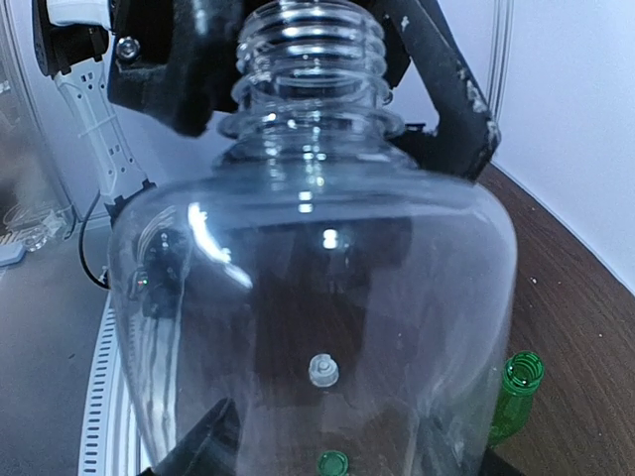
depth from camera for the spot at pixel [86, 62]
about 30.3 cm
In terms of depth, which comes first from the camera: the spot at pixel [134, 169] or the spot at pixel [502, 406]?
the spot at pixel [502, 406]
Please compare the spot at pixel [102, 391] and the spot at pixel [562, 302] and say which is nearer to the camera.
the spot at pixel [102, 391]
